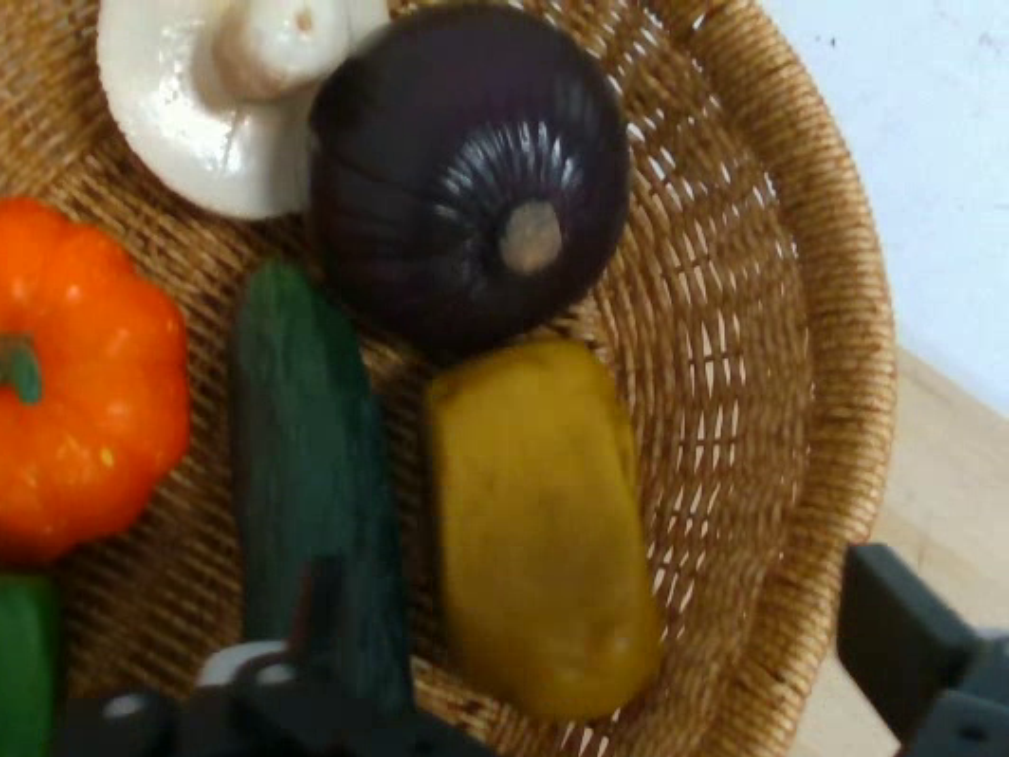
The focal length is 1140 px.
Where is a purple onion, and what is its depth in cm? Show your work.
Position in the image: (469, 171)
Opposite edges: (311, 230), (623, 121)
Apparent span = sqrt((623 - 311)**2 + (230 - 121)**2) = 330 px
Actual span ~ 7.9 cm
Depth = focal length * actual span / apparent span = 1140 * 7.9 / 330 = 27.3 cm
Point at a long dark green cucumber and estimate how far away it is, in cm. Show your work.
Position in the image: (308, 435)
Opposite edges: (236, 493), (389, 483)
Apparent span = sqrt((389 - 236)**2 + (493 - 483)**2) = 153 px
Actual span ~ 3.8 cm
Depth = focal length * actual span / apparent span = 1140 * 3.8 / 153 = 28.3 cm
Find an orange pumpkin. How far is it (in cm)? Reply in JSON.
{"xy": [6, 378], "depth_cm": 25.1}
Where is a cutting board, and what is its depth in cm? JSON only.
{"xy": [915, 475], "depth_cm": 34.0}
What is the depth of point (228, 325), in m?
0.319
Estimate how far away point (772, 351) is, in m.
0.292
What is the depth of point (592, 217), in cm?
27.3
